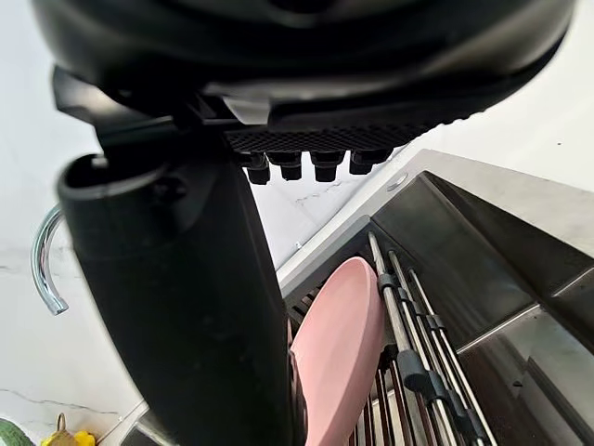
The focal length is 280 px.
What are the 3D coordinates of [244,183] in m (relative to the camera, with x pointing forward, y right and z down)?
(0.070, -0.014, -0.011)

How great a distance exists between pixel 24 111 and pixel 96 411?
2.215 ft

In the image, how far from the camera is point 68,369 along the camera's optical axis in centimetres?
64.7

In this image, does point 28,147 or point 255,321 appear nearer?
point 255,321

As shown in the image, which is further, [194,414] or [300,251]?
[300,251]

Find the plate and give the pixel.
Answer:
[338,348]

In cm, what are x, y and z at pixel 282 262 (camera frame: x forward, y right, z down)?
(52.2, -3.6, 6.4)

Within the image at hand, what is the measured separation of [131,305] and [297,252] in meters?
0.467

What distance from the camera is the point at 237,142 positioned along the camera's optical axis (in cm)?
6.8

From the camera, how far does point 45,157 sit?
481 millimetres

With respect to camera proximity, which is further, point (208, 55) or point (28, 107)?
point (28, 107)

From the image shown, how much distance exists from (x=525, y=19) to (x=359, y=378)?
6.25 inches

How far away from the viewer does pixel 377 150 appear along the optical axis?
0.256 ft

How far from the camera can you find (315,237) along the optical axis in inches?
19.49

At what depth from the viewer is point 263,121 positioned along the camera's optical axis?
0.061 meters

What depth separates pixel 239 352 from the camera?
0.058 m

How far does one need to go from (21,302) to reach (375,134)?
2.736 ft

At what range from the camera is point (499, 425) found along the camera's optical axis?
0.242 m
